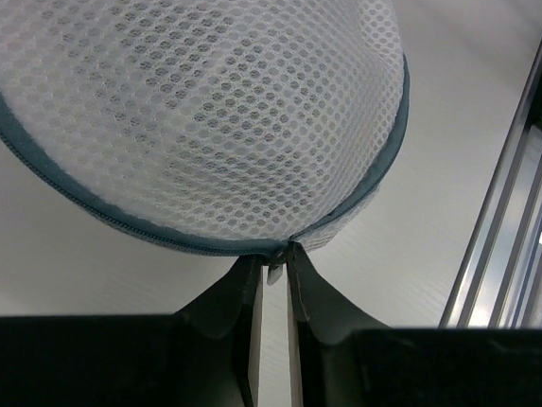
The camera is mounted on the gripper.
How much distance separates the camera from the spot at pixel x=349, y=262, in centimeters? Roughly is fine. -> 27 cm
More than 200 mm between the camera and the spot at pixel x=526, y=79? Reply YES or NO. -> YES
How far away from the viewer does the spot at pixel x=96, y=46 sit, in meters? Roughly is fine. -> 0.10 m
